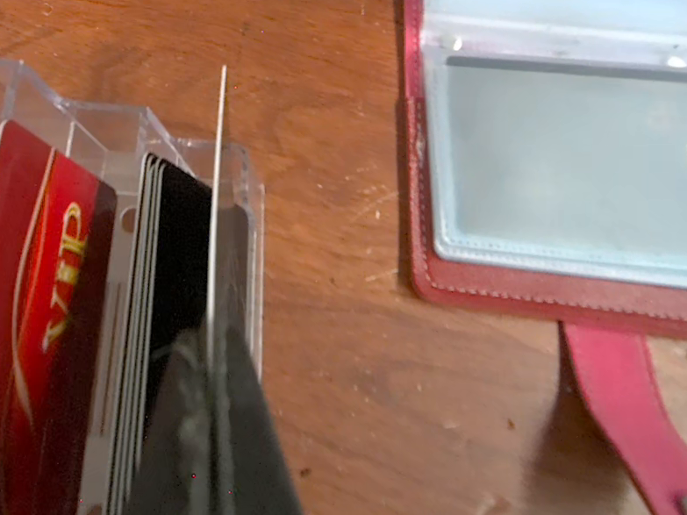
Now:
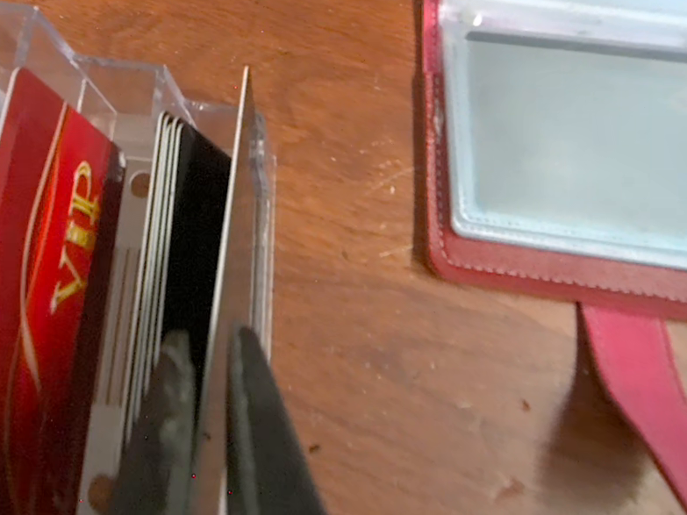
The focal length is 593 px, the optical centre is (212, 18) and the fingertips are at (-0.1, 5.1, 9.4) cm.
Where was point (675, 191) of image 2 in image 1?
[652, 208]
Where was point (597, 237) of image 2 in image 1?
[577, 256]
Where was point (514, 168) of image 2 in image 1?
[495, 190]
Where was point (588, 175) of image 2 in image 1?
[567, 195]
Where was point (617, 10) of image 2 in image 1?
[593, 30]
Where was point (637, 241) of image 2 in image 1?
[615, 259]
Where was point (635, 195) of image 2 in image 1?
[613, 213]
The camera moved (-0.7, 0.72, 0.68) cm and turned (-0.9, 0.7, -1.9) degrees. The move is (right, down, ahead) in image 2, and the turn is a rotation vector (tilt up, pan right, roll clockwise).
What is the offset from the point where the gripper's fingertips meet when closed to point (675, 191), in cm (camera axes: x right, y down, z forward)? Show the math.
In image 1: (652, 208)
Lens distortion: small
Without the rotation = (652, 208) rotated by (0.9, -0.7, 1.9) degrees = (632, 210)
Disparity in x = 632 - 675 = -43 px
Pixels from centre = 632 - 212 = 420 px
Depth = (focal length * move right - pixels from centre * move ahead) / disparity = (593 * (-0.7) - 420 * 0.68) / (-43) = (-415.1 - 285.6) / (-43) = -700.7 / (-43) = 16.3 cm
Right of the camera ≈ 12.8 cm
Down from the camera ≈ 4.4 cm
From the fingertips = (right, down, depth) - fingertips = (12.8, 4.4, 16.3) - (-0.1, 5.1, 9.4) = (12.9, -0.7, 6.9) cm
Between the fingers? no
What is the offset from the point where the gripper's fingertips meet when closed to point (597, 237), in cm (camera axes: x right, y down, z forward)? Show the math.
In image 1: (577, 256)
Lens distortion: small
Without the rotation = (577, 256) rotated by (0.9, -0.7, 1.9) degrees = (557, 255)
Disparity in x = 557 - 597 = -40 px
Pixels from centre = 557 - 212 = 345 px
Depth = (focal length * move right - pixels from centre * move ahead) / disparity = (593 * (-0.7) - 345 * 0.68) / (-40) = (-415.1 - 234.6) / (-40) = -649.7 / (-40) = 16.2 cm
Right of the camera ≈ 10.6 cm
Down from the camera ≈ 5.6 cm
From the fingertips = (right, down, depth) - fingertips = (10.6, 5.6, 16.2) - (-0.1, 5.1, 9.4) = (10.7, 0.5, 6.8) cm
Between the fingers? no
